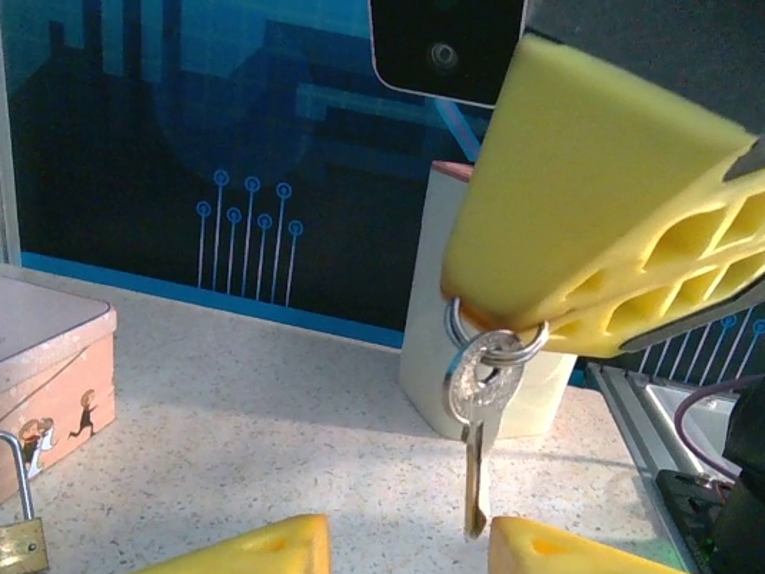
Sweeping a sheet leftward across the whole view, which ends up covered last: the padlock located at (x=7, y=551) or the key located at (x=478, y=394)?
the padlock
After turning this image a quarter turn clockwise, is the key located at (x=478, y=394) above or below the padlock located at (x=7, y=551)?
below
